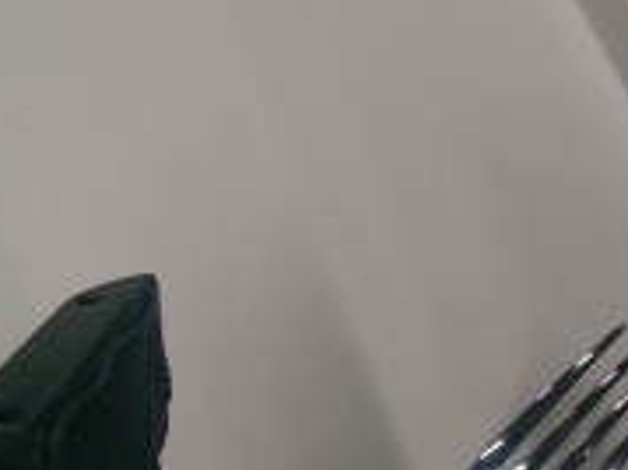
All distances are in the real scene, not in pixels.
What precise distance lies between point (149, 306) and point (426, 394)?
9.1 cm

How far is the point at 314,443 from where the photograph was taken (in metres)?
0.164

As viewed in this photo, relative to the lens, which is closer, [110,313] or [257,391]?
[110,313]

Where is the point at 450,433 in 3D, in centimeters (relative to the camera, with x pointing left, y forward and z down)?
(-3.0, 16.4, 4.4)

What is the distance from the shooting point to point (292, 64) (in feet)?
0.645

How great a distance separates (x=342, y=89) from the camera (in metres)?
0.194

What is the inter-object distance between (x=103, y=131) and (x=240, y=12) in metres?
0.047

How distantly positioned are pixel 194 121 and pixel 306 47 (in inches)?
1.37

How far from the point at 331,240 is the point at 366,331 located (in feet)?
0.077

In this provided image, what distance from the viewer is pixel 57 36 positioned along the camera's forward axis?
0.657 ft

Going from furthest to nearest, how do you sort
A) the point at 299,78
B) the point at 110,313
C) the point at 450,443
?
1. the point at 299,78
2. the point at 450,443
3. the point at 110,313

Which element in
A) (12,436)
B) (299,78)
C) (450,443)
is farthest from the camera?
(299,78)

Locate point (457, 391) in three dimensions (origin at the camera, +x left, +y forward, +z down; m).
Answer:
(-0.032, 0.167, 0.035)

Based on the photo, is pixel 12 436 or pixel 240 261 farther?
pixel 240 261

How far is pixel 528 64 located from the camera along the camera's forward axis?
19.5 cm

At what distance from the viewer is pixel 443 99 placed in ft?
0.631

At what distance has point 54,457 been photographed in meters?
0.066

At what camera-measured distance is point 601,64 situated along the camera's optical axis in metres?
0.194

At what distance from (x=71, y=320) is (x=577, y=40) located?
0.518ft

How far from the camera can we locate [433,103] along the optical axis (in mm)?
192

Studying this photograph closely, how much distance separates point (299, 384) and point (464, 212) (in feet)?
0.186

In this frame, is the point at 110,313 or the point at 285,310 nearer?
the point at 110,313

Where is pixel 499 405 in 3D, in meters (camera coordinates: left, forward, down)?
(-0.042, 0.166, 0.038)
